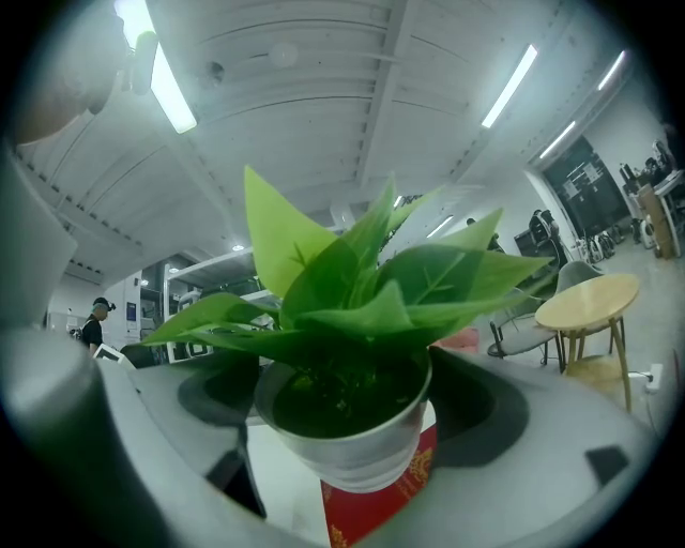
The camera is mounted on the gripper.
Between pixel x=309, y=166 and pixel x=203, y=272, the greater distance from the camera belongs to pixel x=309, y=166.
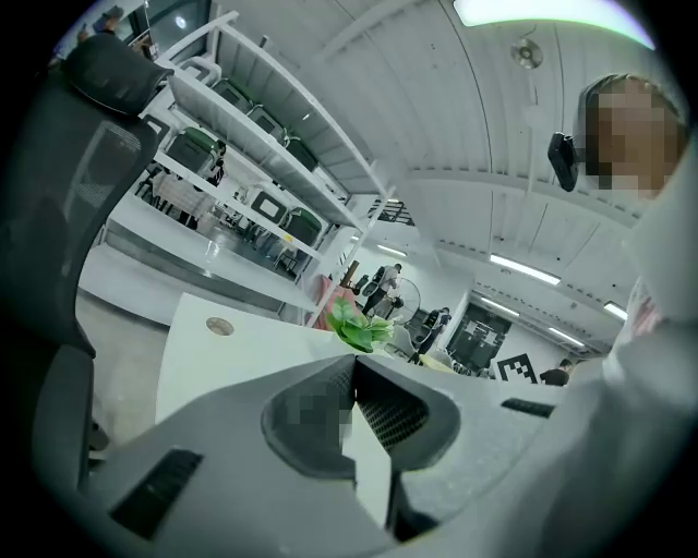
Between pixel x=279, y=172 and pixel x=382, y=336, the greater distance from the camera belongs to pixel x=279, y=172.
